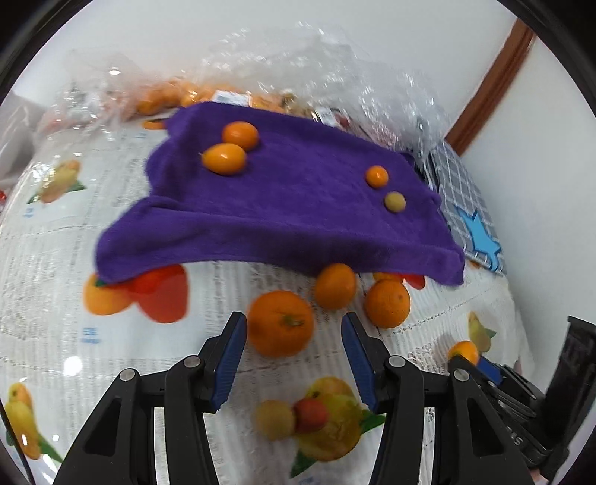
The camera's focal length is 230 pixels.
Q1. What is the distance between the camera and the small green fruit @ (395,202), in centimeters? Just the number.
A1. 26.2

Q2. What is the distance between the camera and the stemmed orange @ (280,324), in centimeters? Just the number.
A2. 12.2

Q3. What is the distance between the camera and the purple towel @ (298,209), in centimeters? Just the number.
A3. 21.8

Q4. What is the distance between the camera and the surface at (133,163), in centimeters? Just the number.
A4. 18.6

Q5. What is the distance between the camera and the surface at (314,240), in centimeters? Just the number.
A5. 16.5

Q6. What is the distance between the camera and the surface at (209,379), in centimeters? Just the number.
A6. 6.8

